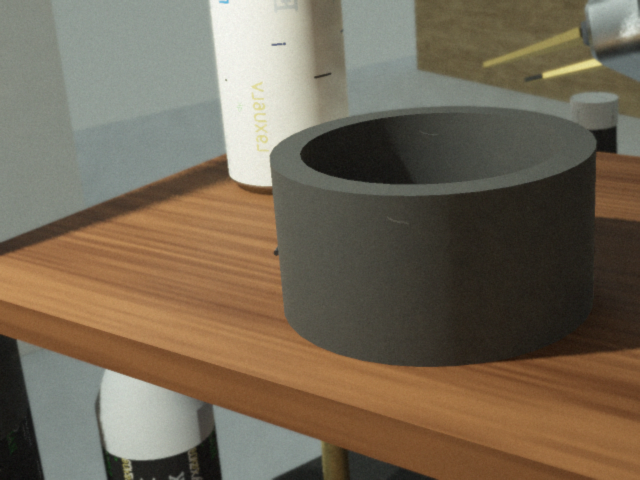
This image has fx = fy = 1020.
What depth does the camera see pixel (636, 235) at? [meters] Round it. Pixel (636, 235) sits about 0.35 meters away.
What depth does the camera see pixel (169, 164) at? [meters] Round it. Pixel (169, 164) sits about 4.43 meters away.
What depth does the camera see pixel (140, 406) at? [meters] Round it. Pixel (140, 406) sits about 0.50 meters away.
